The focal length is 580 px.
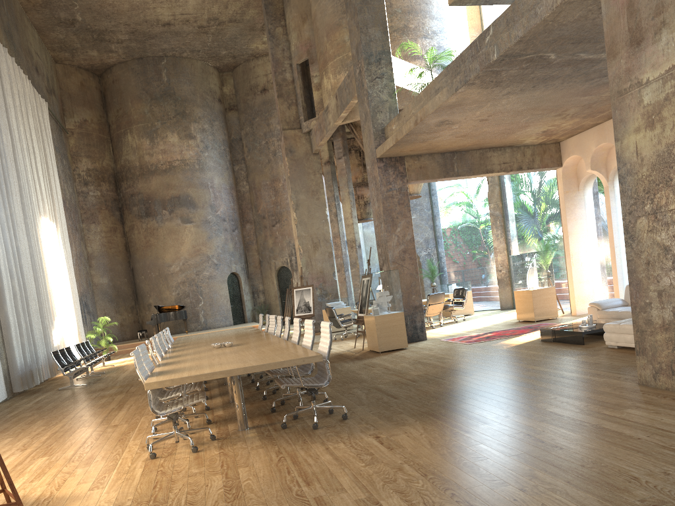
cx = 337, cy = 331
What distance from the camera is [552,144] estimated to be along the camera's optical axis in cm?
1271

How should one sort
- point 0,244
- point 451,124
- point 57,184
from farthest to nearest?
point 57,184 > point 0,244 > point 451,124

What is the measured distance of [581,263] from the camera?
13.1m

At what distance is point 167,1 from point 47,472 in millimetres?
18818

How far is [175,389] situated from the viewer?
23.2ft

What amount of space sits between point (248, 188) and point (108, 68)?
7341 mm

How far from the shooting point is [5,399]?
11700 mm

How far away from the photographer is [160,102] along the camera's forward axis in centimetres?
2348

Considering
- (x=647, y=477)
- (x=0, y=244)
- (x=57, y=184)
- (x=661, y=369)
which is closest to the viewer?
(x=647, y=477)

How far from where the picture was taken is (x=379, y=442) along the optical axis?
16.2ft

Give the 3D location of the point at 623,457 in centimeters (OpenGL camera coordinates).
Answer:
(188, -83, -380)

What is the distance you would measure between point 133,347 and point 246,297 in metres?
5.85

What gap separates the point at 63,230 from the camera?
18.8 metres

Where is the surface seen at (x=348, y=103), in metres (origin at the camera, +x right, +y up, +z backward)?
(0.26, 5.52, -14.01)

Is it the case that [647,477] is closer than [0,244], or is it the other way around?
[647,477]

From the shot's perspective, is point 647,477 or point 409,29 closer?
point 647,477

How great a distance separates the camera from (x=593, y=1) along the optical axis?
5.82 m

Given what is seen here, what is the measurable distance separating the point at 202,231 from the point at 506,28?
1868cm

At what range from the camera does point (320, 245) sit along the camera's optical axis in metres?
18.7

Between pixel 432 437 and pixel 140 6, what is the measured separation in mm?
20132

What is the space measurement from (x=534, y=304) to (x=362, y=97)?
5786 millimetres

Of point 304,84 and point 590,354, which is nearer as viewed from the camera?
point 590,354

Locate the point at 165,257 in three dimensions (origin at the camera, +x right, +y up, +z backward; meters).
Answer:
(-7.10, 3.06, -23.94)
